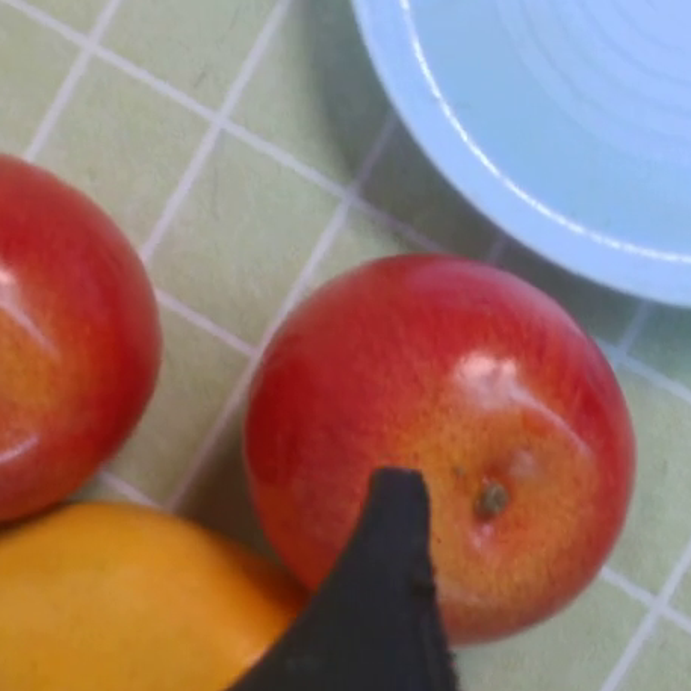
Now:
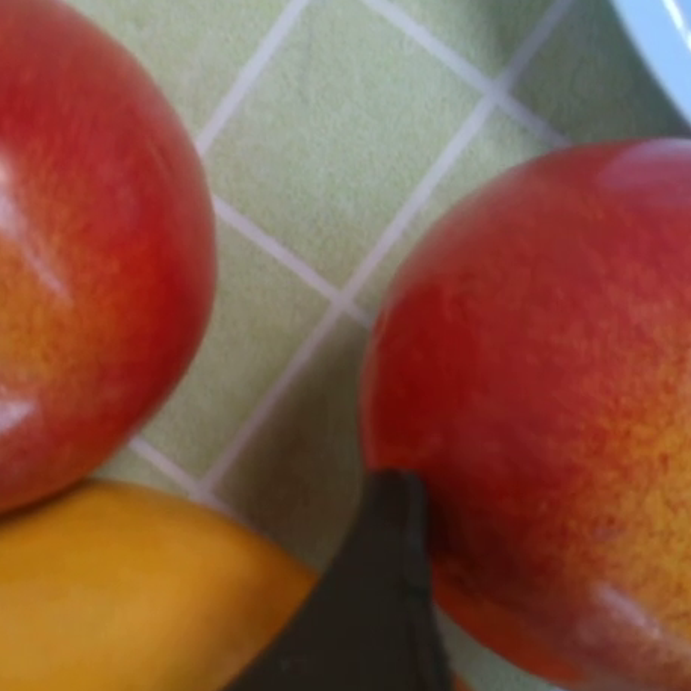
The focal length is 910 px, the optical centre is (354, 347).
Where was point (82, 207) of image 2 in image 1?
[64, 294]
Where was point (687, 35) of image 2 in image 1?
[466, 146]
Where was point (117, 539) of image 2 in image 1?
[104, 528]
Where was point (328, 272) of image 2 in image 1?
[246, 336]
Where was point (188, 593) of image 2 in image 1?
[157, 558]
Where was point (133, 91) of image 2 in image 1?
[92, 219]
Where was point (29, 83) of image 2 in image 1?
[24, 220]
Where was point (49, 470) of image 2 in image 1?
[53, 475]
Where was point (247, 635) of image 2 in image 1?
[201, 582]
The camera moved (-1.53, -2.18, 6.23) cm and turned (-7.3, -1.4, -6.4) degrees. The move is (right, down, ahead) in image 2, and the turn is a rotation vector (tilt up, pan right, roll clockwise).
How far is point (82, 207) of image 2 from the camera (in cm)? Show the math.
In image 1: (64, 294)
Lens distortion: small
Without the rotation = (64, 294) rotated by (7.3, 1.4, 6.4) degrees = (98, 146)
Parallax in y = 146 - 207 = -61 px
Pixels from centre = 146 - 347 = -201 px
Depth = (focal length * move down - pixels from centre * move ahead) / parallax = (910 * (-2.18) - (-201) * 6.23) / (-61) = (-1983.8 - (-1252.23)) / (-61) = -731.57 / (-61) = 12.0 cm
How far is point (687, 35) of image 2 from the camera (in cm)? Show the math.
In image 1: (466, 146)
Lens distortion: small
Without the rotation = (466, 146) rotated by (7.3, 1.4, 6.4) degrees = (522, 35)
Parallax in x = 522 - 687 = -165 px
Pixels from centre = 522 - 354 = 168 px
Depth = (focal length * move right - pixels from centre * move ahead) / parallax = (910 * (-1.53) - 168 * 6.23) / (-165) = (-1392.3 - 1046.64) / (-165) = -2438.94 / (-165) = 14.8 cm
